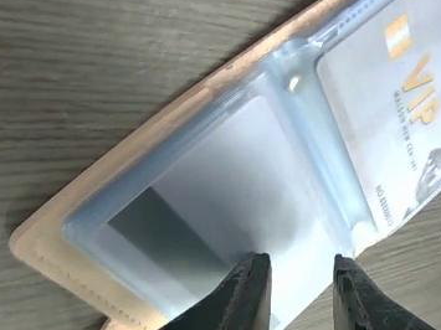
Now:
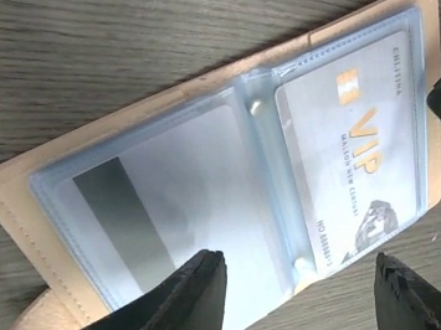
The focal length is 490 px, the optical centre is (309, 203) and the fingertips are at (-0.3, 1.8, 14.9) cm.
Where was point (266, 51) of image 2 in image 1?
[298, 17]
